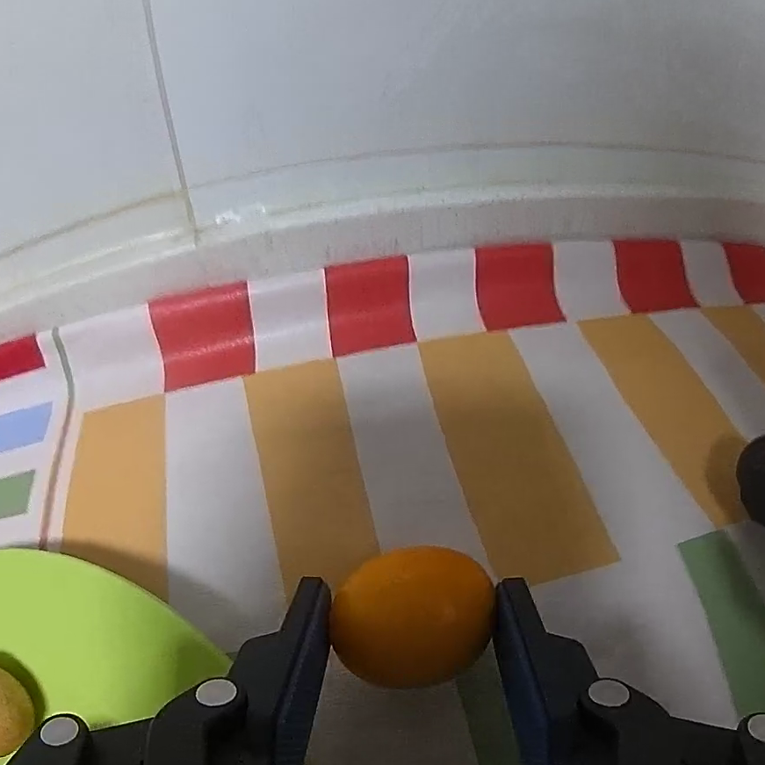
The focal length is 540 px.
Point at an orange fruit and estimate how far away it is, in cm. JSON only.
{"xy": [409, 621], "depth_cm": 10.0}
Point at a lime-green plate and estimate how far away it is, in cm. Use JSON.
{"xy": [107, 653], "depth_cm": 11.6}
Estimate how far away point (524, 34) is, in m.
0.16
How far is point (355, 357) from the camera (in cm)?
20.7
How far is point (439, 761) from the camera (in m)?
0.12
